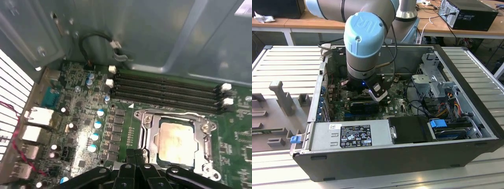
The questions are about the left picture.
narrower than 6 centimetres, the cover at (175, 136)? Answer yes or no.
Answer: yes
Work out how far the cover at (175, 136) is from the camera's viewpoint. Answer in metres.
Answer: approximately 0.178 metres
